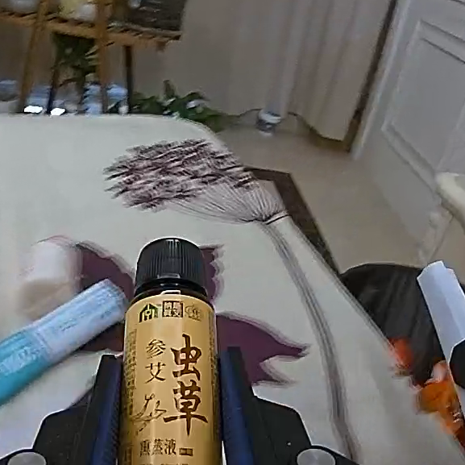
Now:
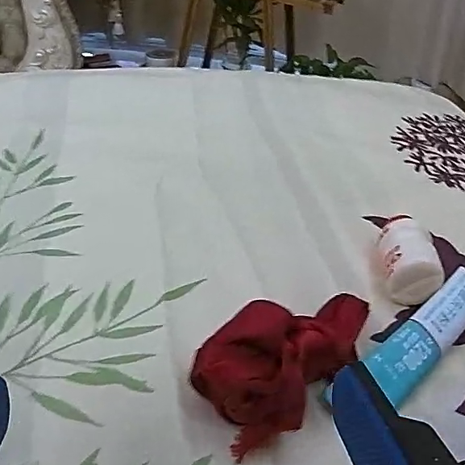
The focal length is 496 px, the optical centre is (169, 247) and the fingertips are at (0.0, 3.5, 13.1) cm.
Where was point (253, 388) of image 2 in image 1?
out of view
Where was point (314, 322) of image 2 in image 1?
out of view
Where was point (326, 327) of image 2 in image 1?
out of view
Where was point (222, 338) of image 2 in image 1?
out of view
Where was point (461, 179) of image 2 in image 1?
[166, 199]
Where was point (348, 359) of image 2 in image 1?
out of view
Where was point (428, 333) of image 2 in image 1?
[41, 339]
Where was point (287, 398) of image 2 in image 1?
out of view
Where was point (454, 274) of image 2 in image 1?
[90, 287]
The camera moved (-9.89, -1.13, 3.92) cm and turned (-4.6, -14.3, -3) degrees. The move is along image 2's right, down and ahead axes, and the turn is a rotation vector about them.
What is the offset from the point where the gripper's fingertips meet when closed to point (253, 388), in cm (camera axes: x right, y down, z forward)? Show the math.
In image 1: out of view, so can't triangulate
Estimated depth ≈ 13.1 cm
Right of the camera ≈ 2.3 cm
Down from the camera ≈ 3.9 cm
From the fingertips = (right, down, depth) - fingertips = (2.3, 3.9, 13.1) - (0.0, 3.5, 13.1) = (2.3, 0.4, 0.0) cm
Between the fingers? maybe
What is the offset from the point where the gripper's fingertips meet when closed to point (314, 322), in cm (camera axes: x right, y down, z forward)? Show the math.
In image 1: out of view, so can't triangulate
Estimated depth ≈ 14.8 cm
Right of the camera ≈ 4.5 cm
Down from the camera ≈ 2.3 cm
From the fingertips = (right, down, depth) - fingertips = (4.5, 2.3, 14.8) - (0.0, 3.5, 13.1) = (4.5, -1.2, 1.7) cm
Between the fingers? no
